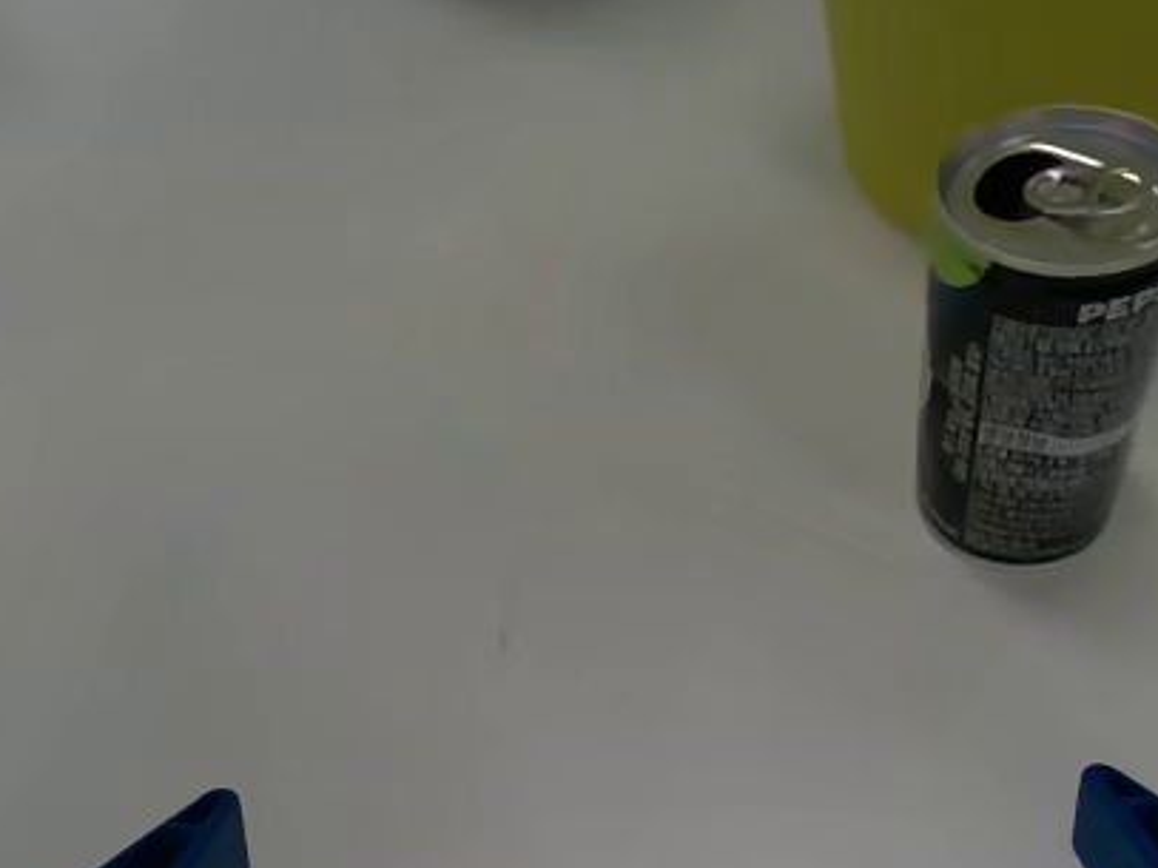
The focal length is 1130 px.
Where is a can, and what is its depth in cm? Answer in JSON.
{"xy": [1051, 268], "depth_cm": 21.0}
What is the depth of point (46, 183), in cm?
44.5
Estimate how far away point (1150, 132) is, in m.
0.23
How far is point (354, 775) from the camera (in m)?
0.26
